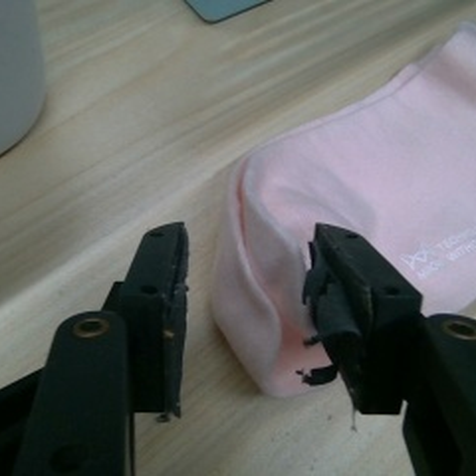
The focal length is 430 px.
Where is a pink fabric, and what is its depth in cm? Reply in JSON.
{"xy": [441, 169], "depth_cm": 15.9}
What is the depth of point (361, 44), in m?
0.189
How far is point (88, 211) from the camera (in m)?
0.139
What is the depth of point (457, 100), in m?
0.171
